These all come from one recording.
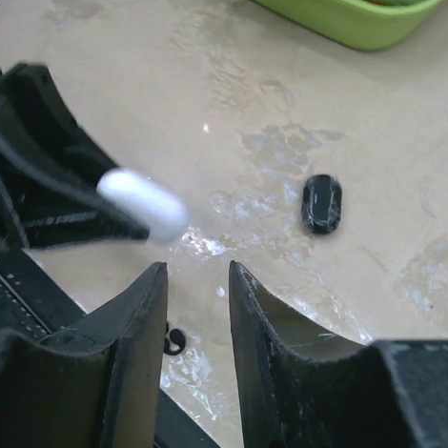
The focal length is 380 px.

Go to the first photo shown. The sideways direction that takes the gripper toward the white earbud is left.
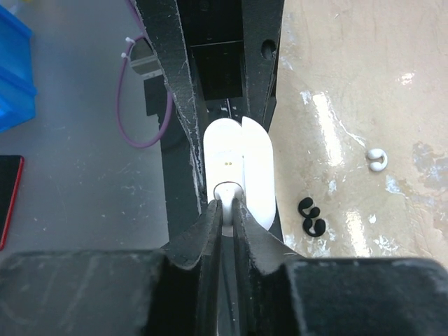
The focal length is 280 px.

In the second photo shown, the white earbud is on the right.
